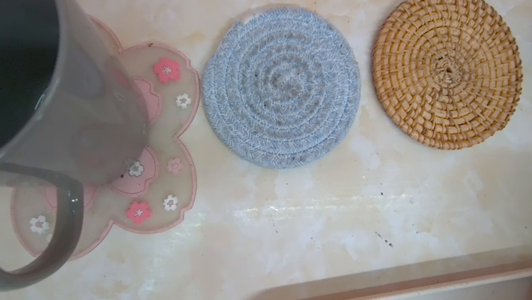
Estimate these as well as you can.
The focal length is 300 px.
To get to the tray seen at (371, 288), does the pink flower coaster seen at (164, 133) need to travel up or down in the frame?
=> down
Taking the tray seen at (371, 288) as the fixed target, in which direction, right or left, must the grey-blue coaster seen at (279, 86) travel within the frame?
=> right
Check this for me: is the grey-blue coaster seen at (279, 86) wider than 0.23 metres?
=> No
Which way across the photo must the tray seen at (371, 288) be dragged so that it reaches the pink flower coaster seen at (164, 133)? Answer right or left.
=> left
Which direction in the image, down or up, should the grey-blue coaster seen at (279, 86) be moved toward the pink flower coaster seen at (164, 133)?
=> down
